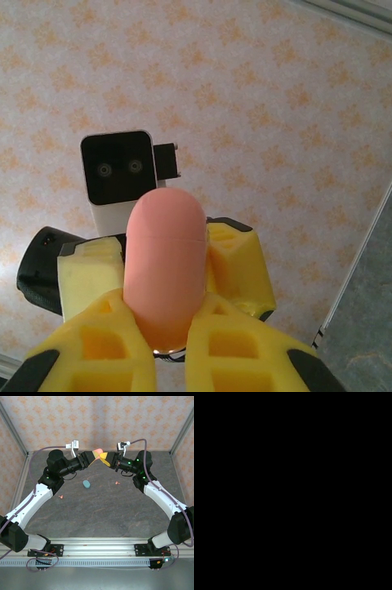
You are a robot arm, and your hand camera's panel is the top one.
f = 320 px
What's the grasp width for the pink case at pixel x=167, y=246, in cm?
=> 2.1 centimeters
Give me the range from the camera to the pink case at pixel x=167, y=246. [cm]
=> 8.0 centimeters
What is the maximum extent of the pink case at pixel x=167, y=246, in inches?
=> 1.6 inches
